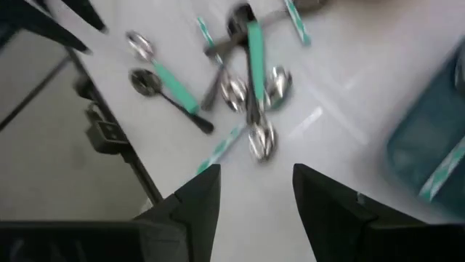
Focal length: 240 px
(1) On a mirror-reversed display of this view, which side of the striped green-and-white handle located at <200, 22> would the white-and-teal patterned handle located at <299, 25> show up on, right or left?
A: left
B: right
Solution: A
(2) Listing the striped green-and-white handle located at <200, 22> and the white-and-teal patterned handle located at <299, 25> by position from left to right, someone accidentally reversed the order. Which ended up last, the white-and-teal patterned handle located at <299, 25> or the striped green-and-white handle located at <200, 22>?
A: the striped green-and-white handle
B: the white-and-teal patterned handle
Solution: A
